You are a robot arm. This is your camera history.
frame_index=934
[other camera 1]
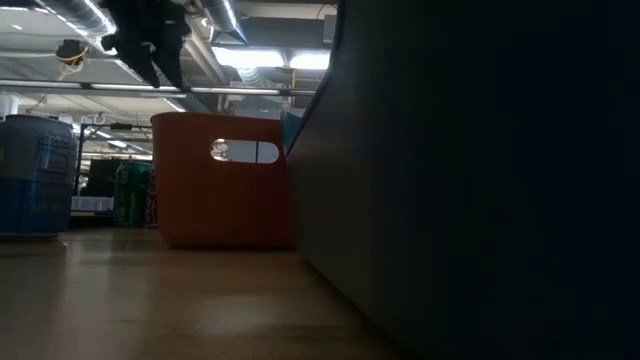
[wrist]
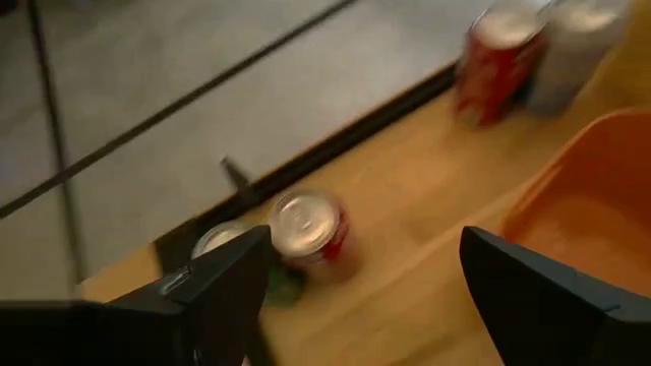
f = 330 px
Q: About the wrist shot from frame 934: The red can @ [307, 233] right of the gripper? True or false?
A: False.
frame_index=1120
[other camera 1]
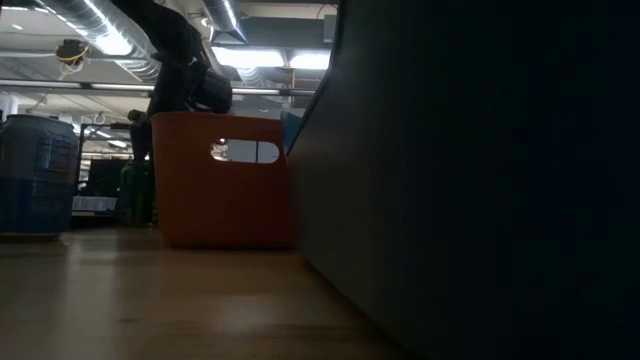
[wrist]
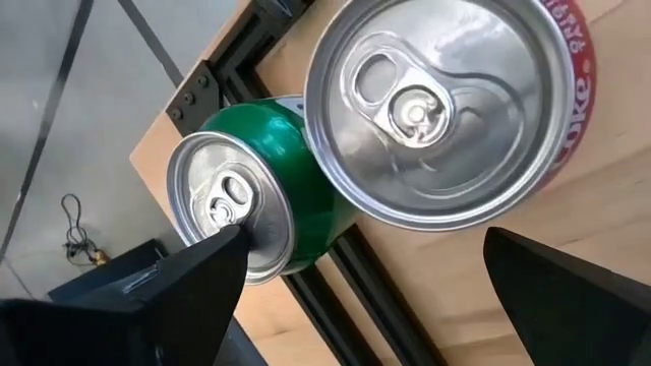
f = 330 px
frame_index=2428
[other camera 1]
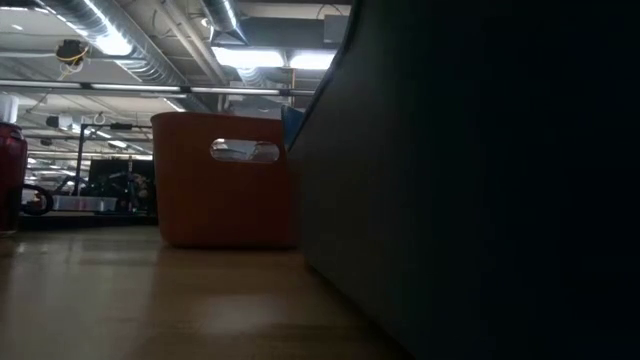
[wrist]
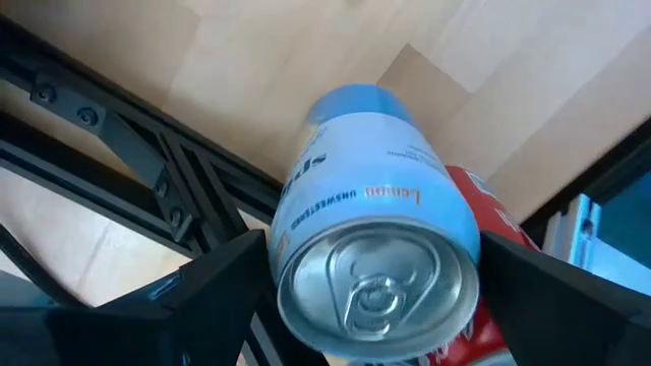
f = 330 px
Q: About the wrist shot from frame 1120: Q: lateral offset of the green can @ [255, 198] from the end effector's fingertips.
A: Left: 1.3 inches.
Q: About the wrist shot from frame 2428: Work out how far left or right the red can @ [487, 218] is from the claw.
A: Right: 2.3 inches.
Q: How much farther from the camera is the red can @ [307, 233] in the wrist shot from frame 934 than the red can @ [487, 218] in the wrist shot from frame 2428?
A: 4.5 inches.
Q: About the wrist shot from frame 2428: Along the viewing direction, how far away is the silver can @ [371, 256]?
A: 3.2 inches.
